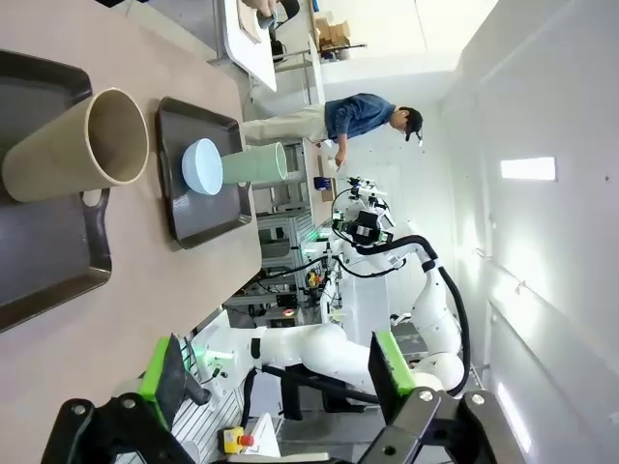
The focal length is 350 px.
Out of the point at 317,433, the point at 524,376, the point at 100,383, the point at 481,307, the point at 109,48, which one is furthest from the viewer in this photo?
the point at 481,307

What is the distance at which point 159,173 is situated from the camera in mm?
588

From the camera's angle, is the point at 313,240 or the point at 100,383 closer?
the point at 100,383

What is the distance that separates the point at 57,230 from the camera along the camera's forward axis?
1.138ft

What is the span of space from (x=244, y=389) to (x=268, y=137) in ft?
5.892

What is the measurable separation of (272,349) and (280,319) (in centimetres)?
231.5

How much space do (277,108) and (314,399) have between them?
307.0cm

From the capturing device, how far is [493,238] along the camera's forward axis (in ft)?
10.691

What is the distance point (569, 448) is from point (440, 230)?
10.538 ft

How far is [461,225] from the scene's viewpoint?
4.177 meters

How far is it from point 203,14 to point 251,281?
223.1 centimetres

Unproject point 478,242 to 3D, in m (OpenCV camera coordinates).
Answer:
(1.943, 0.054, 3.710)

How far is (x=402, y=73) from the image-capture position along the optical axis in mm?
3425

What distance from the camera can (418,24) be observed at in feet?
10.920

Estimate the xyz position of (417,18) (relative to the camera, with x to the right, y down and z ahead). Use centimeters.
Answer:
(123.1, -247.6, 331.1)

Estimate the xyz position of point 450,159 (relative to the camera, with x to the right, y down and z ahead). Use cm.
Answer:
(184.8, -102.3, 426.0)

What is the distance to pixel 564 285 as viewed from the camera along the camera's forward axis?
1.998 meters

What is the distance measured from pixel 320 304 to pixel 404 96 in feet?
9.272

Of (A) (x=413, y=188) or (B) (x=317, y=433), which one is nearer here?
(B) (x=317, y=433)

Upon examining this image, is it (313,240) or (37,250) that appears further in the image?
(313,240)

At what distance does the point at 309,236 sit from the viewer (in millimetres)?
2590

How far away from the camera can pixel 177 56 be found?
2.154 ft

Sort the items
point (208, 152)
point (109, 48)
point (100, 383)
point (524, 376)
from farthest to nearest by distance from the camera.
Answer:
point (524, 376) → point (208, 152) → point (109, 48) → point (100, 383)
